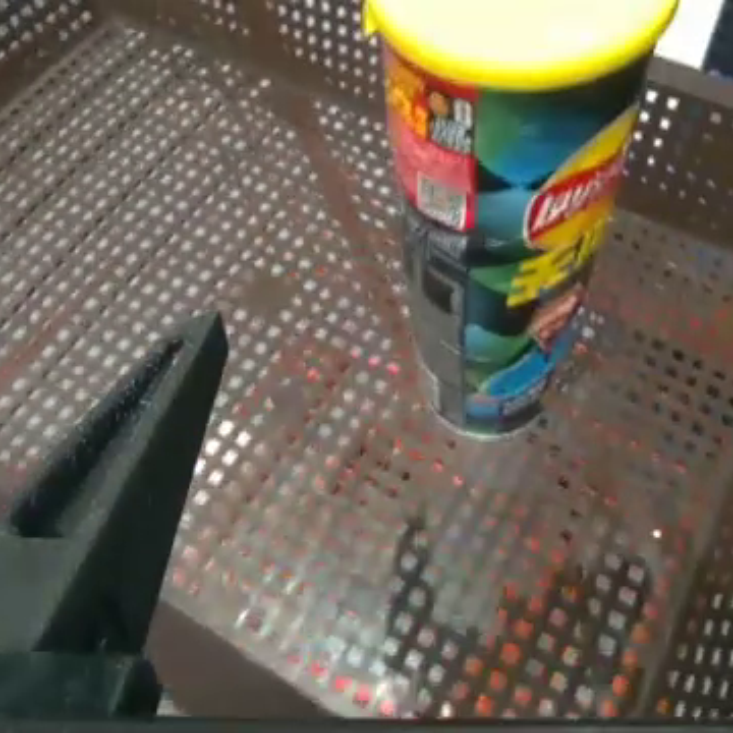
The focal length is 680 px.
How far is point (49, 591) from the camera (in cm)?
7.3
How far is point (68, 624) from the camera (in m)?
0.07
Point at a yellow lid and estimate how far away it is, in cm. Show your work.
Pixel: (499, 43)
Edge pixels: (391, 45), (652, 45)
Size in pixels = 652 − 391 = 261 px
Physical size ≈ 5.9 cm
Depth = focal length × physical size / size in pixels = 680 × 5.9 / 261 = 15.4 cm
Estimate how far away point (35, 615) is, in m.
0.07
